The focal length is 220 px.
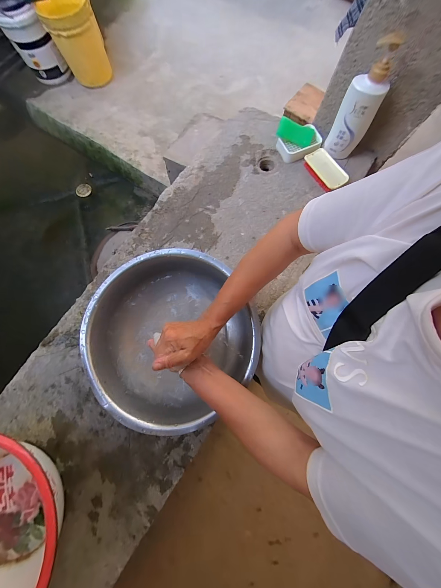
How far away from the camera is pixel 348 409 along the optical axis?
0.632 feet

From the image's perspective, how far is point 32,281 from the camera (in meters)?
1.587

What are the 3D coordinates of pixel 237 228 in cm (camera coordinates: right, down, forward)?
(4.8, -18.7, 61.3)

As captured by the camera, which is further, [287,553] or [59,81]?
[59,81]

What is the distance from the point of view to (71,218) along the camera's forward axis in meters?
1.584

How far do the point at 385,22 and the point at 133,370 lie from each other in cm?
92.0

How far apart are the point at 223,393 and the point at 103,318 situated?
1.002 ft

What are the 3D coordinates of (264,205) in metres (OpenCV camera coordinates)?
(0.127, -0.258, 0.628)

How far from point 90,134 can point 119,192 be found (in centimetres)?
38.5

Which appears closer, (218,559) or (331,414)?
(331,414)

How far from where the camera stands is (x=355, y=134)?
58.4 cm

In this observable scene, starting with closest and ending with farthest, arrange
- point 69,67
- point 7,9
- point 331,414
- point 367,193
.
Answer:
point 331,414
point 367,193
point 7,9
point 69,67

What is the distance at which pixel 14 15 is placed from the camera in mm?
1274

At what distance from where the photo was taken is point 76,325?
0.564m

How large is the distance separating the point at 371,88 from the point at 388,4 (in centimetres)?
12.6

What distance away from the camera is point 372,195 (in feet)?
0.780

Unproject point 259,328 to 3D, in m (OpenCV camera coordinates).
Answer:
(0.081, 0.071, 0.443)

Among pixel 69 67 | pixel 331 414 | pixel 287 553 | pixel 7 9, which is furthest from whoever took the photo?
pixel 69 67

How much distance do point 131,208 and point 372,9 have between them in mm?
1524

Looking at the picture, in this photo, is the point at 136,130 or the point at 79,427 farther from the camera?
the point at 136,130

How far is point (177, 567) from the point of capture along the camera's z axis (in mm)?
1111

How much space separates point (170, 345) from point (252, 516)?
134.4 centimetres

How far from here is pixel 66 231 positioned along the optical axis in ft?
5.257
